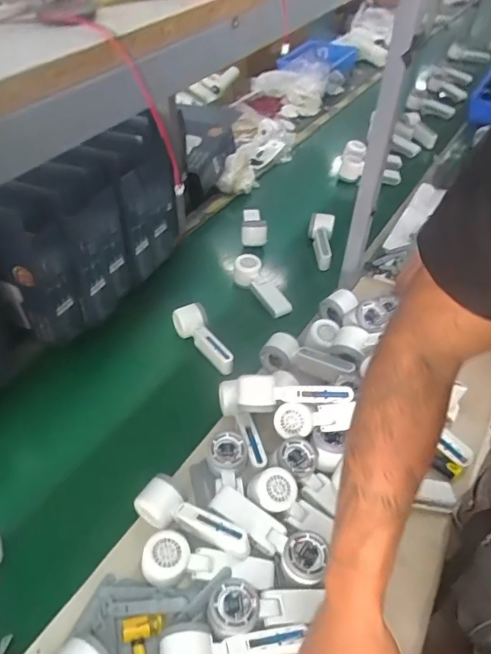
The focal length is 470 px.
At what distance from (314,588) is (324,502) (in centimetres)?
12.1

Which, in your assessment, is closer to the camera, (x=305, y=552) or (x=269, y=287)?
(x=305, y=552)

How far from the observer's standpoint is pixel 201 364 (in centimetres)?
85.7

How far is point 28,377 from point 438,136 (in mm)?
1486

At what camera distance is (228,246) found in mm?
1270

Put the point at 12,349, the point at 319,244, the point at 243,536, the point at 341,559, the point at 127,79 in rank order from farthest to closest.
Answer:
the point at 319,244, the point at 12,349, the point at 243,536, the point at 341,559, the point at 127,79

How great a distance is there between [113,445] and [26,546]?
0.597 ft

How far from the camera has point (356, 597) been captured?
411mm

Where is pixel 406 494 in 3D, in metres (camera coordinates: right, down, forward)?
(0.143, 0.152, 0.416)

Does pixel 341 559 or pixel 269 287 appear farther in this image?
pixel 269 287

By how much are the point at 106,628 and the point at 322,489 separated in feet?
1.080

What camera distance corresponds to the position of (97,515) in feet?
2.189

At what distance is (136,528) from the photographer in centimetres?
61.0

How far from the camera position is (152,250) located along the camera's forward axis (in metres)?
1.043

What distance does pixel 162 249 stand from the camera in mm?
1087

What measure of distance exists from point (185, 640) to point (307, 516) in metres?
0.224

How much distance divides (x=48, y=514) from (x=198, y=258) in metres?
0.734

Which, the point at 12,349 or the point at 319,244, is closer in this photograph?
the point at 12,349

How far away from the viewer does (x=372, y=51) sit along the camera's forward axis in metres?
2.274

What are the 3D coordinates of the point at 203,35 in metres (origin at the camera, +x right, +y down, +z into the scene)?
(-0.032, -0.210, 0.369)

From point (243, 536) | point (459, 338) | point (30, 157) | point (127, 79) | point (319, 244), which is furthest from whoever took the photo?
point (319, 244)

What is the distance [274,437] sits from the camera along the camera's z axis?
0.727 m

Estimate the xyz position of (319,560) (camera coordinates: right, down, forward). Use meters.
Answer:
(0.090, 0.289, 0.557)
